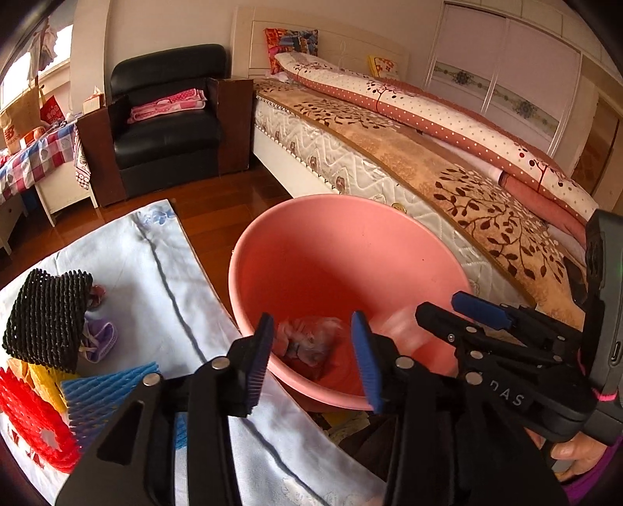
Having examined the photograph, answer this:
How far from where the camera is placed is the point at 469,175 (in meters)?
0.471

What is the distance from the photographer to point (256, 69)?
1273 millimetres

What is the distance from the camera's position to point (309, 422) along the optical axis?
0.438ft

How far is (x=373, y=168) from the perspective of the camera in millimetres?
569

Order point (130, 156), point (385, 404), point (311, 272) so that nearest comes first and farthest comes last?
point (385, 404) → point (311, 272) → point (130, 156)

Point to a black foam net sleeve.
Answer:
(48, 311)

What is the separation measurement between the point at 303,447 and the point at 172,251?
0.684 ft

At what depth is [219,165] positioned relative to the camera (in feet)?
3.821

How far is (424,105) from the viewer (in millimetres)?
597

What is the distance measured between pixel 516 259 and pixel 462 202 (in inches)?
6.15

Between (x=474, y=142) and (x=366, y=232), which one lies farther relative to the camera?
(x=474, y=142)

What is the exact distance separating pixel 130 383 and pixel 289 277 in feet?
0.711

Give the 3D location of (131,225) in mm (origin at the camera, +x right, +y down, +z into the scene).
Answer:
(-208, -36, 216)

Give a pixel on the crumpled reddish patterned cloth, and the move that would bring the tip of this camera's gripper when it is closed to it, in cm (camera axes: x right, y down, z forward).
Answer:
(307,342), offset (-0.6, 7.4, 15.8)

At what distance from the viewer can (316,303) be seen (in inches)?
13.89

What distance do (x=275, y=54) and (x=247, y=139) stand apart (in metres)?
0.746

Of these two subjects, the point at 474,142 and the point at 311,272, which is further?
the point at 474,142

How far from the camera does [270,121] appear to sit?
961 mm

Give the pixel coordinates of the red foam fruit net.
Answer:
[33,424]

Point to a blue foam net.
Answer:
[105,393]

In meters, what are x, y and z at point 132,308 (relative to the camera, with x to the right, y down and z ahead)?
(-0.163, 0.047, 0.168)

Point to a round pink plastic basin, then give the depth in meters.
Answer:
[350,249], 0.312 meters

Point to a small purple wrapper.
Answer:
[99,336]
